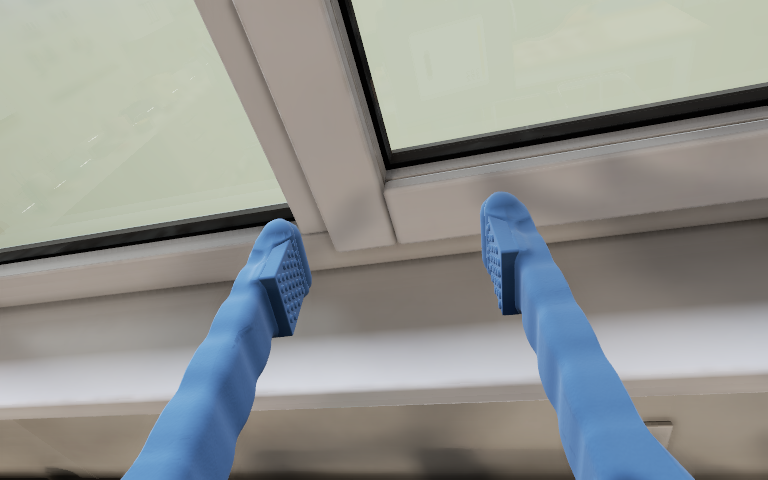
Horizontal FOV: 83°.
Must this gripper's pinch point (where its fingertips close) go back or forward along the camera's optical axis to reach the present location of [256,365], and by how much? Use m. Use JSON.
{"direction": "back", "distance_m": 0.047}

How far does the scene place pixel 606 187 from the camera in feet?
1.134

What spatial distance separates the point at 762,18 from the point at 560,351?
40.4 centimetres

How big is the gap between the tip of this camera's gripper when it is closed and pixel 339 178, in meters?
0.202

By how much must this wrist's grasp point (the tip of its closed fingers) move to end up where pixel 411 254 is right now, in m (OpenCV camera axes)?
(0.025, 0.013, 0.264)

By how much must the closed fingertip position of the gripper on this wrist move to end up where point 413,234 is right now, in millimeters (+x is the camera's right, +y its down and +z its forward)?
(24, -7, 220)

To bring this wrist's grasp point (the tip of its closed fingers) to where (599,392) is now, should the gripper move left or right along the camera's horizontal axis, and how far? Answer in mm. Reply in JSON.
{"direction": "right", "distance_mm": 39}

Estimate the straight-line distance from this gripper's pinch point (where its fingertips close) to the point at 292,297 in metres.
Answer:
0.045

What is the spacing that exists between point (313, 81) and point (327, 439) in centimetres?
57.3

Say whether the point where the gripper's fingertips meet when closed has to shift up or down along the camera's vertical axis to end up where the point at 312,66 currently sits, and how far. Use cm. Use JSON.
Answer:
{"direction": "up", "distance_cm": 12.5}

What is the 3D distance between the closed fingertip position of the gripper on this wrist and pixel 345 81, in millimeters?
184

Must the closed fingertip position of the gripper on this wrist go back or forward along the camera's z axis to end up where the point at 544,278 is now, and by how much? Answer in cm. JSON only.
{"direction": "back", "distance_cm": 5.5}

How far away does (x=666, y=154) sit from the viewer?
32.3 cm

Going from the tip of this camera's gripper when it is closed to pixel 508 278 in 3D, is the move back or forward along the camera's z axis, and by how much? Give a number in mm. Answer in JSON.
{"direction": "back", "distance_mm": 38}

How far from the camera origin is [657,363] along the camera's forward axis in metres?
0.299

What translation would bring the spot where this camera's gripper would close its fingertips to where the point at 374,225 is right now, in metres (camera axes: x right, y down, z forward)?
(-0.012, -0.015, 0.218)

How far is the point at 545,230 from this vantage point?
405 mm

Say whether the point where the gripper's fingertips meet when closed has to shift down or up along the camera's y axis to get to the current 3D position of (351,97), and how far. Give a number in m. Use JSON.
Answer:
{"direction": "up", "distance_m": 0.107}

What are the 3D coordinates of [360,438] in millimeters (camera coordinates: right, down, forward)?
(-37, 308, 678)

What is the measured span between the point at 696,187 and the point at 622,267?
8.2cm
